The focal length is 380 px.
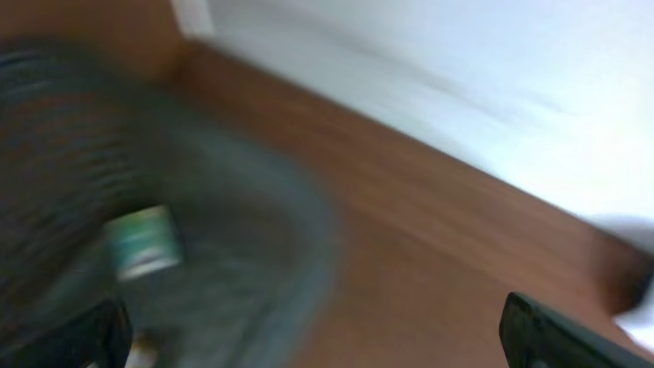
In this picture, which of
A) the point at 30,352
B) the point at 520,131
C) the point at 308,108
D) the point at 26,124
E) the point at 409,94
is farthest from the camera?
the point at 308,108

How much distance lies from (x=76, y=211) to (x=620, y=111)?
0.612 meters

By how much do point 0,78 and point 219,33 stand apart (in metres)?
0.403

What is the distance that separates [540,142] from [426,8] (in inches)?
9.38

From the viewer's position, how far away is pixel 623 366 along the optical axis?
63 millimetres

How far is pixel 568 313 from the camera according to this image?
1.728 ft

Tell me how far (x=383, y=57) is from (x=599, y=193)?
360mm

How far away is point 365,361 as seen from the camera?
0.475 metres

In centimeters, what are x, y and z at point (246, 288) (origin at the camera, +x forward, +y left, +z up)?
(45.7, 9.8, -12.7)

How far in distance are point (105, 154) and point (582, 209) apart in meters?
0.653

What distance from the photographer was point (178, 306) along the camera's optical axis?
44.3cm

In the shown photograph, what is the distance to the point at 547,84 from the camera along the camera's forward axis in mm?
435

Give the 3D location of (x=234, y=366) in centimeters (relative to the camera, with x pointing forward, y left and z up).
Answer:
(42.2, 10.4, -20.5)

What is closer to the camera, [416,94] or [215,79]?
[416,94]

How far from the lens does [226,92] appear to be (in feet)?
2.018

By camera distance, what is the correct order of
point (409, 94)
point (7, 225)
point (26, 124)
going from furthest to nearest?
1. point (409, 94)
2. point (7, 225)
3. point (26, 124)

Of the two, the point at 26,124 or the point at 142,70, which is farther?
the point at 142,70

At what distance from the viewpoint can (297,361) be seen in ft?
1.530

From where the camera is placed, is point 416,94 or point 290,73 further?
point 290,73

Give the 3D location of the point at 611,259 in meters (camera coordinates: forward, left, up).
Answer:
(0.567, -0.424, -0.112)

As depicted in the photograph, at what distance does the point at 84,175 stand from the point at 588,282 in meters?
0.670

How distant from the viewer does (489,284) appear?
53.3cm

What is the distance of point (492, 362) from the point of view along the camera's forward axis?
49.0 centimetres
